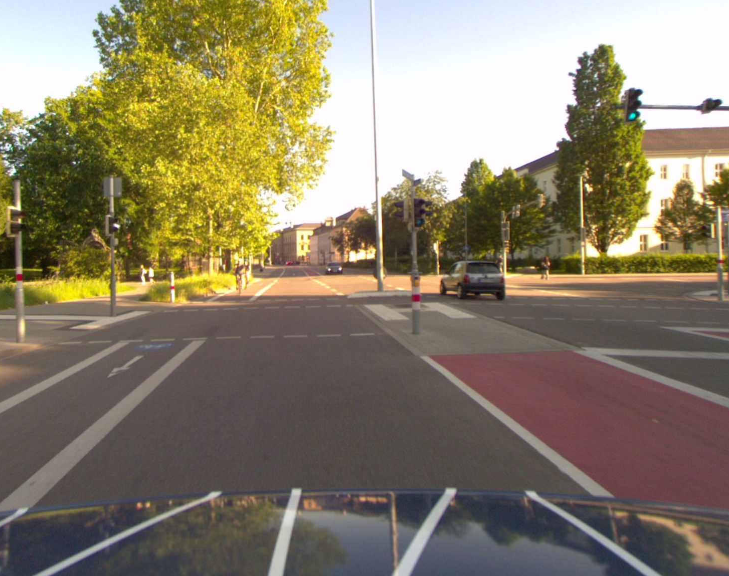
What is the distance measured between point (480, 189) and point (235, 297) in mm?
43296

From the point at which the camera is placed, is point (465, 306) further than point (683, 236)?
No

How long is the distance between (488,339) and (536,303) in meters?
8.67

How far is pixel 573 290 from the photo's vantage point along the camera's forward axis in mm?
24258

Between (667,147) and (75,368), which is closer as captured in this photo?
(75,368)

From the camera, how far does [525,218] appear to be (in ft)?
168

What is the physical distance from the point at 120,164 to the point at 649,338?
60282 millimetres

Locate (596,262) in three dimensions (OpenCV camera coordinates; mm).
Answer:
(19441, -2324, 42825)

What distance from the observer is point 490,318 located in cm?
1229

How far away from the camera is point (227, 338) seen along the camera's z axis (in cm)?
976

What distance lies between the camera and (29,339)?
9774 mm

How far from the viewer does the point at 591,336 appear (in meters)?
9.82

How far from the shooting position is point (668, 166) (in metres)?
58.0

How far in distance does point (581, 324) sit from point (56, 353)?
1156 cm

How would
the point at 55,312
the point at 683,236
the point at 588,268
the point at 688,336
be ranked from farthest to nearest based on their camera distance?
1. the point at 683,236
2. the point at 588,268
3. the point at 55,312
4. the point at 688,336

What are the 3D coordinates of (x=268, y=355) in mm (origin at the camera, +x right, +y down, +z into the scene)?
(-1781, 1196, 8063)

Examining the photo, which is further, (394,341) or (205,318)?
(205,318)

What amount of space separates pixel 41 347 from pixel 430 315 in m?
9.46

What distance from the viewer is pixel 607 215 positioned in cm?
4362

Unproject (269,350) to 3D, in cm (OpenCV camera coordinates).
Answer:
(-187, 118, 857)

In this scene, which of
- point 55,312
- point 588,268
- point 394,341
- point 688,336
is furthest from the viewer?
point 588,268

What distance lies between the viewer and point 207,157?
31.7 metres

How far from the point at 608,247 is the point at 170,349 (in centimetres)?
4703
